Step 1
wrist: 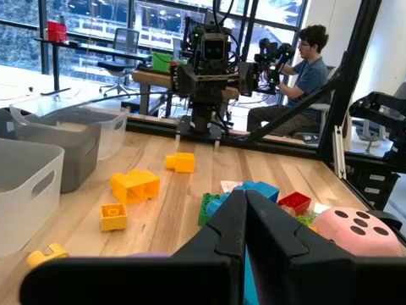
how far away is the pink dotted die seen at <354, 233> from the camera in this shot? 11.7 in
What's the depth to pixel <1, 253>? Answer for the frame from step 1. 12.0 in
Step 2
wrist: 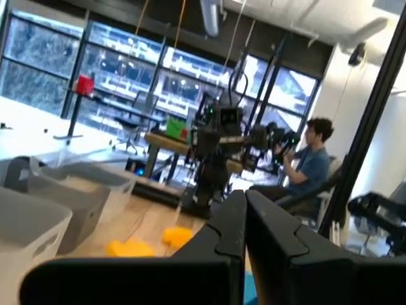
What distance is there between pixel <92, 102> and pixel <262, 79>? 104.1 in
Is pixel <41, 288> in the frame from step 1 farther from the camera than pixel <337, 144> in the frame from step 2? Nope
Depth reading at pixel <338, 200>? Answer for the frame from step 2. 28.7 in
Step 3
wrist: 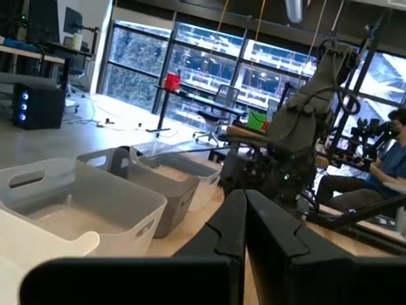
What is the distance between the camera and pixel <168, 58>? 185.8 in
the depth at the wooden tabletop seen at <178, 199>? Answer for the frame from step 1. 18.3 in
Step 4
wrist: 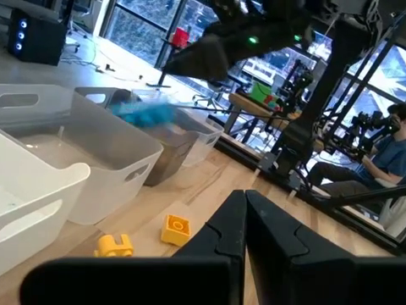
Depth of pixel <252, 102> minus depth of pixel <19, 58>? -42.9 in
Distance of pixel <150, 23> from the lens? 185.0 in
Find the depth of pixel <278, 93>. 83.1 in
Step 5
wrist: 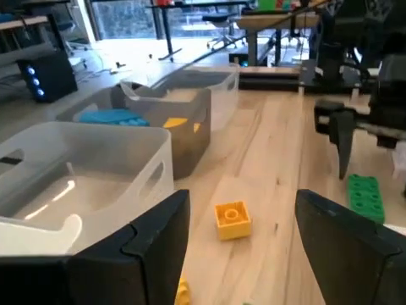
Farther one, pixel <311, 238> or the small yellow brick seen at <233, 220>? The small yellow brick seen at <233, 220>
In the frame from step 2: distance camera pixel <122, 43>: 170.1 in
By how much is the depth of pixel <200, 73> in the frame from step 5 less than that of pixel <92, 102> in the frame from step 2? 147.6 in
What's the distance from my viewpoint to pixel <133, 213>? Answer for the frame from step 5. 9.7 in
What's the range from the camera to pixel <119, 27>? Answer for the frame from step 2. 169.2 in
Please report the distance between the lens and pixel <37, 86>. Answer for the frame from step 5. 125.7 in
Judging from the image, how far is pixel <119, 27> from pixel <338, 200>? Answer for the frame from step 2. 174.6 in
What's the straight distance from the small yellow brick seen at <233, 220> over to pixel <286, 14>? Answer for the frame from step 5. 69.6 in
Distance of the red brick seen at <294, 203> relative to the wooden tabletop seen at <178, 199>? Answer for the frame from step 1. 7.8 in
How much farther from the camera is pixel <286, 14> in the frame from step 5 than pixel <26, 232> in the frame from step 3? 54.0 in
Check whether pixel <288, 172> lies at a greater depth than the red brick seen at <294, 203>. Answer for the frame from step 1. Yep
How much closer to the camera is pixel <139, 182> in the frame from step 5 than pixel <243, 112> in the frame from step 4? 69.5 in
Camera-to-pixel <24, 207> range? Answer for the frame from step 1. 12.3 in
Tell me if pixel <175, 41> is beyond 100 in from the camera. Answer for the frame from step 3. Yep
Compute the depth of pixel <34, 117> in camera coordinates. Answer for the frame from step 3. 129.7 in
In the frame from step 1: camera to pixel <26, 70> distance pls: 172.9 in
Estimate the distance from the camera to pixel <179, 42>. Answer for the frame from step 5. 175.7 in
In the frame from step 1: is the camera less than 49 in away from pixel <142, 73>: Nope
